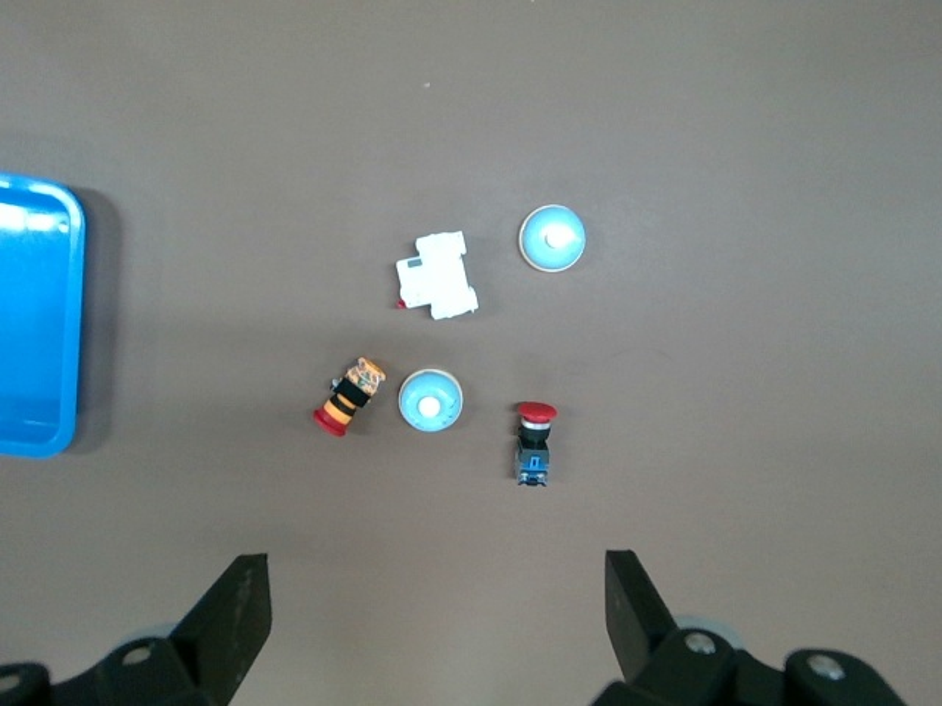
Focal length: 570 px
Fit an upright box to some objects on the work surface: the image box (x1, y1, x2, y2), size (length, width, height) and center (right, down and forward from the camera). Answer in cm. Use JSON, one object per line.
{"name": "light blue round lid", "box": [520, 204, 586, 272], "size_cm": [5.8, 5.7, 3.9], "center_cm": [7.6, -10.8, 54.2]}
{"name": "light blue round lid", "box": [399, 369, 464, 432], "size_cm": [5.9, 5.8, 4.1], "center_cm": [-3.9, 4.5, 56.0]}
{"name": "blue toy figure", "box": [517, 402, 558, 487], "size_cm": [7.8, 3.3, 3.7], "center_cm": [6.2, 8.9, 57.1]}

